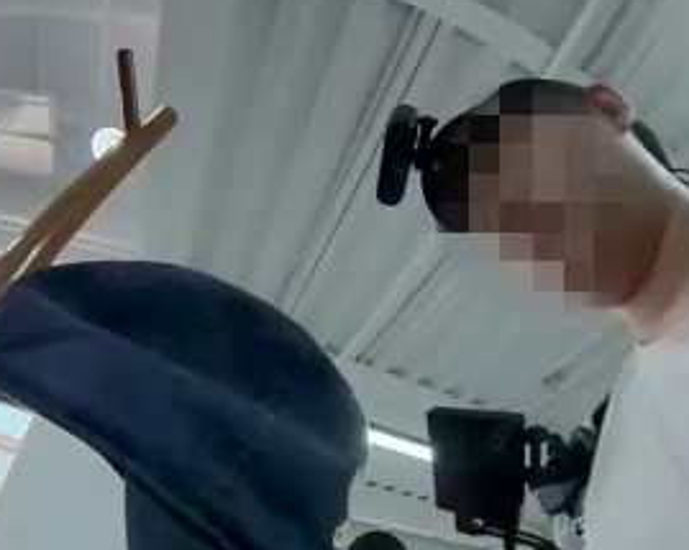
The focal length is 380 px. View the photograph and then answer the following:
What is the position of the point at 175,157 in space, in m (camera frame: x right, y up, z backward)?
(-0.683, 0.536, -1.580)

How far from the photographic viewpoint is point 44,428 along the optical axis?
3036mm

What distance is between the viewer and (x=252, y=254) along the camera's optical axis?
2196mm

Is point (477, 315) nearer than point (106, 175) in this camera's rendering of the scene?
No

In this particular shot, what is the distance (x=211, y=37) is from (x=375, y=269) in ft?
4.56

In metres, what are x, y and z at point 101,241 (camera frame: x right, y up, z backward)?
(-3.151, 0.613, -4.579)

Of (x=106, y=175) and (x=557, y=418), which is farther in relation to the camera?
(x=557, y=418)

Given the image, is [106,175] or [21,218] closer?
[106,175]

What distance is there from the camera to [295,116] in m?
1.72

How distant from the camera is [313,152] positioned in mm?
1822

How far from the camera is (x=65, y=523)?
246.1 cm

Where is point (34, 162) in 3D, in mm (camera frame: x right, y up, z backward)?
(-3873, 1790, -4164)

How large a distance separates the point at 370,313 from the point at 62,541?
3469 millimetres

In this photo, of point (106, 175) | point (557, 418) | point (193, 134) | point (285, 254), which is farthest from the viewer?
point (557, 418)

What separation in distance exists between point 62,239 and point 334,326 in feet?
7.53

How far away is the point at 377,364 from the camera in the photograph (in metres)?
2.75

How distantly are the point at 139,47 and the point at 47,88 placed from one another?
4.270 ft

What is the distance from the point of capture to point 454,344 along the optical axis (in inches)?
101.92

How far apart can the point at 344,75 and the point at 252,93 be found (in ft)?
1.25

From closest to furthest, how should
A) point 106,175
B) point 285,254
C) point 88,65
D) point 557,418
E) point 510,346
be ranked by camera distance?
point 106,175
point 285,254
point 510,346
point 557,418
point 88,65

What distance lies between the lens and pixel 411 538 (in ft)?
14.11

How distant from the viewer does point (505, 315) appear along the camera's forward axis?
7.958 ft

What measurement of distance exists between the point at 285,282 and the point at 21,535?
3436mm
